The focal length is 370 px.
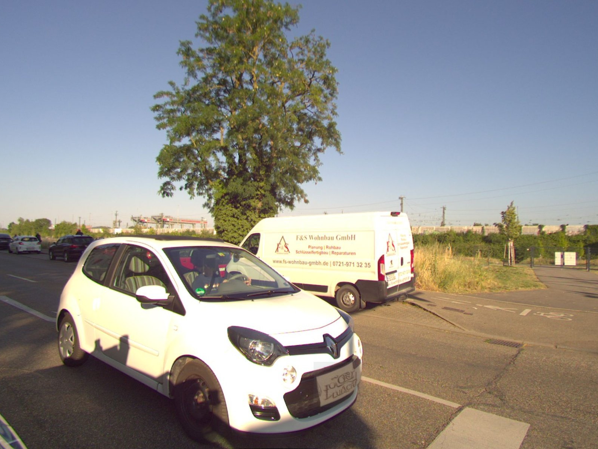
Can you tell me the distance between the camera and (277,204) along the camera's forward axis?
22858mm

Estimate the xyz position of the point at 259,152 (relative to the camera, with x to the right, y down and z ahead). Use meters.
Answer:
(-2.21, -3.95, 20.78)

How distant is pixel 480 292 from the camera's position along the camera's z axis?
513 inches

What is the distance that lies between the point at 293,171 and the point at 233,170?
11.6ft

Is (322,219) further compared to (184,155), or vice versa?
(184,155)

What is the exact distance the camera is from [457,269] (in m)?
13.7

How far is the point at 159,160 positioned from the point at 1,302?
12.6 m

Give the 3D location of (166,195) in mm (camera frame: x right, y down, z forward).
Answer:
(-8005, -1697, 22023)

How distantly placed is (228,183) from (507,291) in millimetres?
14602

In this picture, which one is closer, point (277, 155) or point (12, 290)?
point (12, 290)

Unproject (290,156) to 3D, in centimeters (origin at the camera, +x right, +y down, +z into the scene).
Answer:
(-46, -363, 2040)

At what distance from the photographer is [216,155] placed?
25.1m

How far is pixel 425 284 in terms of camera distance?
12882 millimetres

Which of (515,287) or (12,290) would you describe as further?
(515,287)

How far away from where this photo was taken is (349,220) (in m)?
9.39

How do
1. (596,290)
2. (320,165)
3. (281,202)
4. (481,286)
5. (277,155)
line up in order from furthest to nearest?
(320,165), (281,202), (277,155), (596,290), (481,286)

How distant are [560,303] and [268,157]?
14.2 m

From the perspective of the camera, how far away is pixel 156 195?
21.3 m

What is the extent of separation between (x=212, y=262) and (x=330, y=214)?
6331 millimetres

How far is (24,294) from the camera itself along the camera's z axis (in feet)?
29.9

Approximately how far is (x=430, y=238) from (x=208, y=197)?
14.3m

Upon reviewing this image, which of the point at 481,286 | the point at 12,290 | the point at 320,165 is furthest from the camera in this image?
the point at 320,165

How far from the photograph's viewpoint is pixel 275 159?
20391 millimetres
